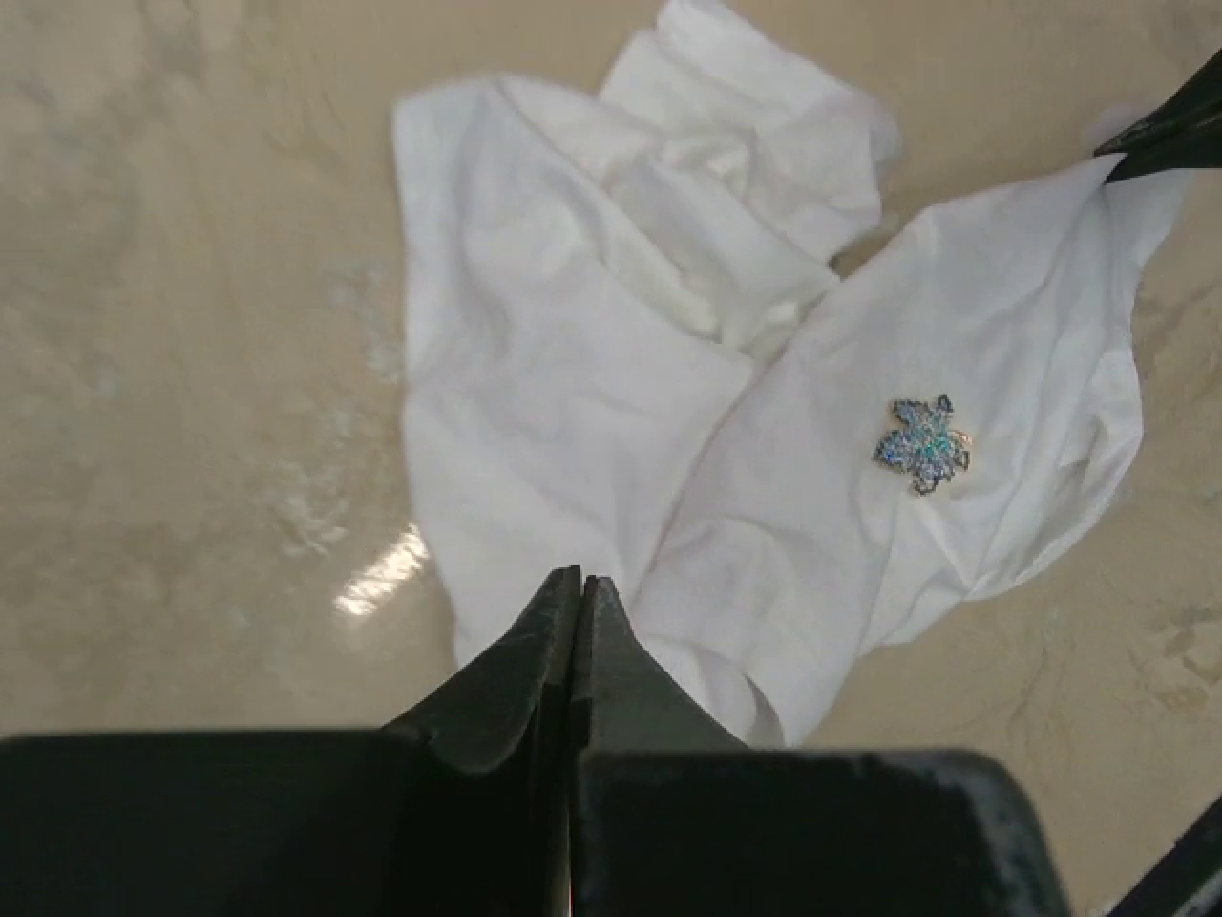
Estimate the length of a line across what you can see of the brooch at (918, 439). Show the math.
Physical size ≈ 3.9 cm
Edges: (894, 402), (945, 480)
Size in the image = √((945 − 894)² + (480 − 402)²) = 93 px
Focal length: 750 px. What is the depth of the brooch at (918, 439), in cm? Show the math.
Depth = focal length × physical size / size in the image = 750 × 3.9 / 93 = 31.5 cm
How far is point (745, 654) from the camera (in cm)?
28.0
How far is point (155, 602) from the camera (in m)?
0.32
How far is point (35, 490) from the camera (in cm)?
31.6
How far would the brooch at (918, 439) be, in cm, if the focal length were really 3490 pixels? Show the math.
Depth = focal length × physical size / size in the image = 3490 × 3.9 / 93 = 146.4 cm
